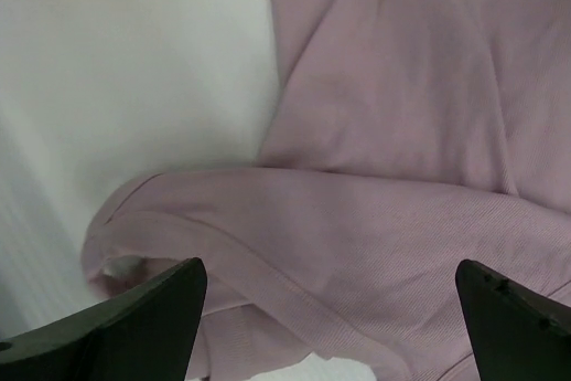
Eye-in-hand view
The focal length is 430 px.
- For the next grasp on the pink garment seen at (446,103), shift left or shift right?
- I'd say right.
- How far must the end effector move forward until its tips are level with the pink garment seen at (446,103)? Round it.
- Still 16cm.
